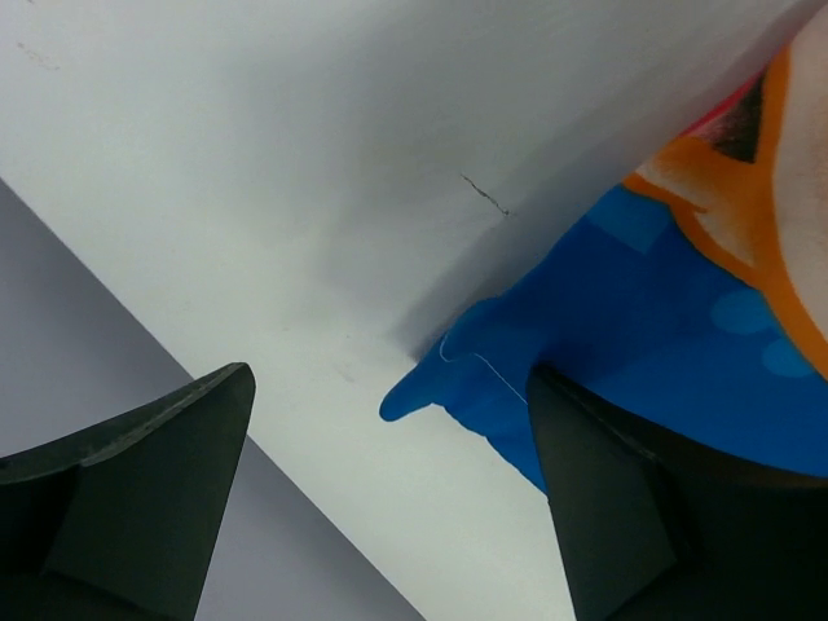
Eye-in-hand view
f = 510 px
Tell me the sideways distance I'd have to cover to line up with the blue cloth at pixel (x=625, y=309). Right by 62 millimeters.
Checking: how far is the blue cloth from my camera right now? 130 millimeters.
